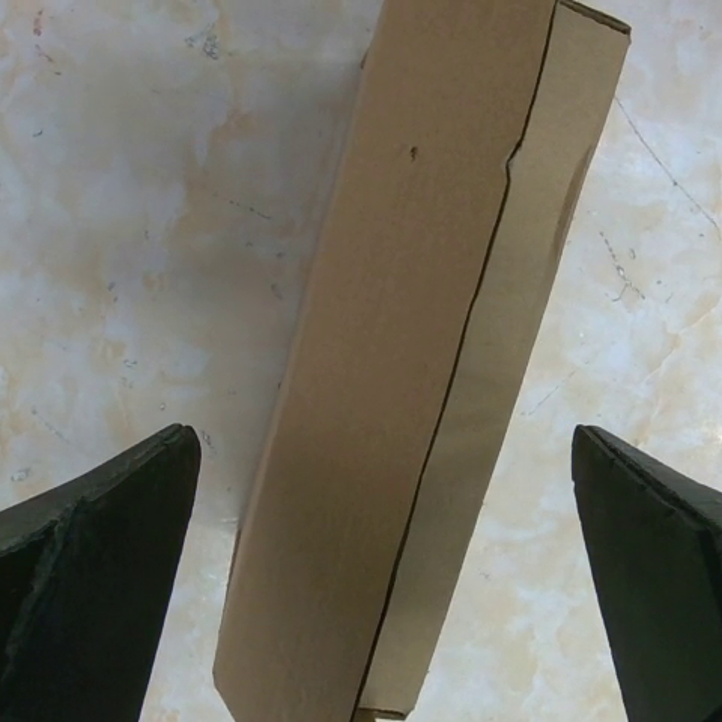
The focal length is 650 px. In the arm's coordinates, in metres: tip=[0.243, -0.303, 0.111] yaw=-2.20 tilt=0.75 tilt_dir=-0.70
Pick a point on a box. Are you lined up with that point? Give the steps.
Box: pixel (491, 71)
Spot straight below the gripper: (383, 445)
Gap right in the picture ≈ 0.017 m
Gap up in the picture ≈ 0.074 m
Picture right, in the arm's axes = (cos(yaw), sin(yaw)) = (cos(-2.20), sin(-2.20)) = (-0.589, -0.808)
Picture up, in the arm's axes = (-sin(yaw), cos(yaw)) = (0.808, -0.589)
Move = gap right * picture right + gap up * picture up = 0.017 * (-0.589, -0.808) + 0.074 * (0.808, -0.589) = (0.050, -0.057) m
Target = tip + move = (0.243, -0.303) + (0.050, -0.057) = (0.293, -0.360) m
Distance to move = sqrt(0.050^2 + (-0.057)^2) = 0.076 m
Lined up (within 0.02 m)? 0.076 >= 0.02, so no
